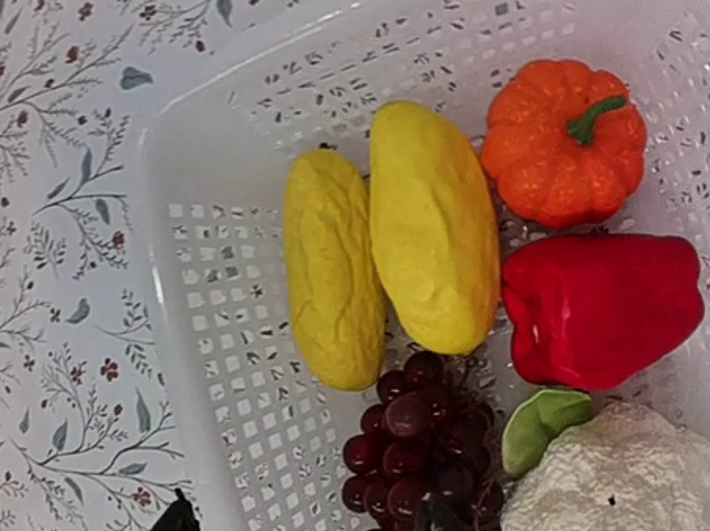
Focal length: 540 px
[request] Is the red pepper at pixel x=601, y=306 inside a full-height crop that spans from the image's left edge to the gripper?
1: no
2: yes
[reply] 1: no
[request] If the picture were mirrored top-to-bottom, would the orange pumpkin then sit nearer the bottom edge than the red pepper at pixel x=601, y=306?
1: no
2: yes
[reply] 2: yes
